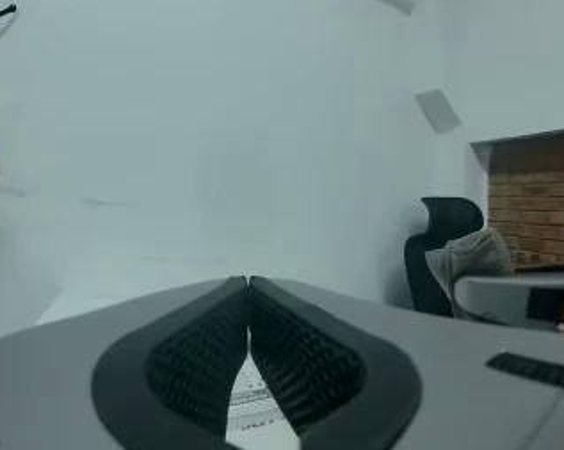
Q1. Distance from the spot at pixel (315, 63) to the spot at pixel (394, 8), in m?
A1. Somewhere around 0.68 m.

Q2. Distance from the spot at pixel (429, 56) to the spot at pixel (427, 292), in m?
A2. Somewhere around 1.15 m.

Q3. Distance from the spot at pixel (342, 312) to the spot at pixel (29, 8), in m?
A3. Somewhere around 1.15 m.

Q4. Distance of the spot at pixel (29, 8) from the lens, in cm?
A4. That's 45 cm.

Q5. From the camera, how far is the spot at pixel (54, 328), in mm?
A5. It's roughly 66 mm from the lens.

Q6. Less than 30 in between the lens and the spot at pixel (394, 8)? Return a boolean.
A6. false

